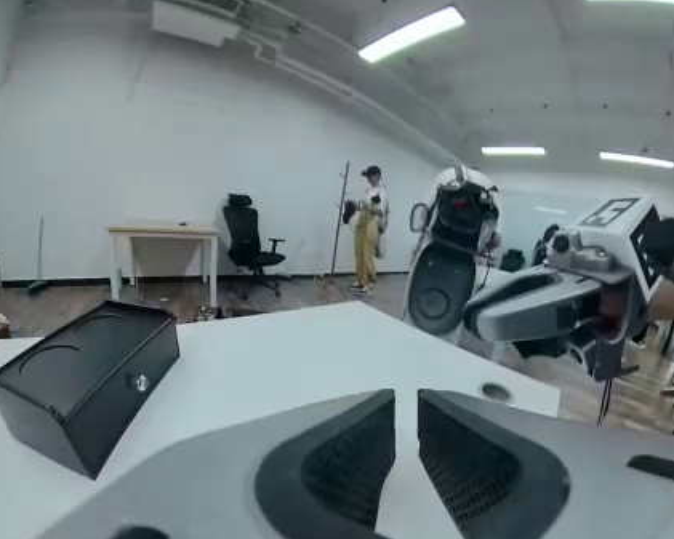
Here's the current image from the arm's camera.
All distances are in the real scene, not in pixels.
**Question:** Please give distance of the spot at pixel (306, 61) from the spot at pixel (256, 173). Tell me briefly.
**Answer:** About 1.73 m, straight-line.

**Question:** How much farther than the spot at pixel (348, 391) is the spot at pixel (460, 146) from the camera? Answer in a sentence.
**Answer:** The spot at pixel (460, 146) sits 4.53 m further back.

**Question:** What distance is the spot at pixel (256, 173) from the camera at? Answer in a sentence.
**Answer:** The spot at pixel (256, 173) sits about 3.24 m away.

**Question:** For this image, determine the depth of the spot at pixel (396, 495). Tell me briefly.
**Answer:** Close to 0.19 m.

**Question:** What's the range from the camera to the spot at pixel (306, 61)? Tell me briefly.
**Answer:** Looks like 2.89 m.

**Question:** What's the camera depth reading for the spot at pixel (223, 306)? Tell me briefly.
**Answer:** About 2.59 m from the camera.

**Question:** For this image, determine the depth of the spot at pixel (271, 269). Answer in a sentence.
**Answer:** The camera is 3.70 m from the spot at pixel (271, 269).

